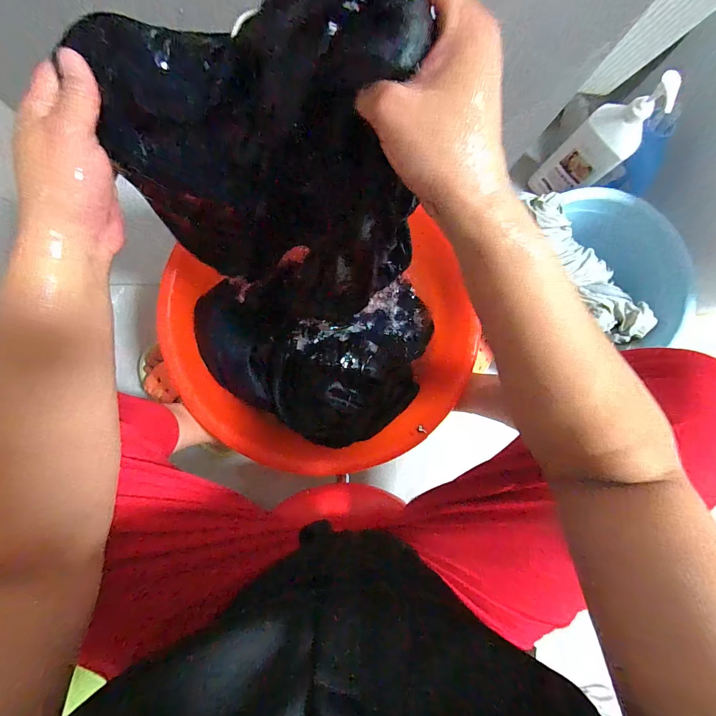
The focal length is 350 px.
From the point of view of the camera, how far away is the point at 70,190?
21.9 cm

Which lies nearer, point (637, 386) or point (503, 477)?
point (637, 386)

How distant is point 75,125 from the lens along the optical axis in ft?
0.700

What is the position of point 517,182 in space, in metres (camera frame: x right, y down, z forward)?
(0.361, -0.398, 0.797)

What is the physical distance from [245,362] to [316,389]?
123 mm

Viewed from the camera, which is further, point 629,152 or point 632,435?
point 629,152

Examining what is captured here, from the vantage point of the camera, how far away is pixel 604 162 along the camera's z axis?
2.079 ft

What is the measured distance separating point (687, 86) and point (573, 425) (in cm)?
84.3

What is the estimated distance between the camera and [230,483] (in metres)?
0.656

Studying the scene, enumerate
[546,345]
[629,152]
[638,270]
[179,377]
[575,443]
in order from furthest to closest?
[638,270], [629,152], [179,377], [575,443], [546,345]

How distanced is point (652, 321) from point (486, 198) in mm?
684

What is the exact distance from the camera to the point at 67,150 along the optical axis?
211mm

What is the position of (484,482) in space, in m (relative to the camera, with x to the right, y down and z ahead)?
(0.141, 0.139, 0.391)

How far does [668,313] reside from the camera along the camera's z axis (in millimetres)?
660

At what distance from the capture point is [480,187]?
0.607 feet

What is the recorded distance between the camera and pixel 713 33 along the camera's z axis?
1.967ft

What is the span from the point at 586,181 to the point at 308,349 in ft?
2.056

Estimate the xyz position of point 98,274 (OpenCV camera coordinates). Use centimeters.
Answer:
(-18.3, -5.9, 24.8)

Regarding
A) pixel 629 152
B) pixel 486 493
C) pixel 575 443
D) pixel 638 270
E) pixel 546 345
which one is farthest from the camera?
pixel 638 270

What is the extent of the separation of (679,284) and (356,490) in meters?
0.685

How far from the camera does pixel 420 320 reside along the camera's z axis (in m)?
0.692

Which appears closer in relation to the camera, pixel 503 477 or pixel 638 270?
pixel 503 477

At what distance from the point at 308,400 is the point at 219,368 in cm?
16.2
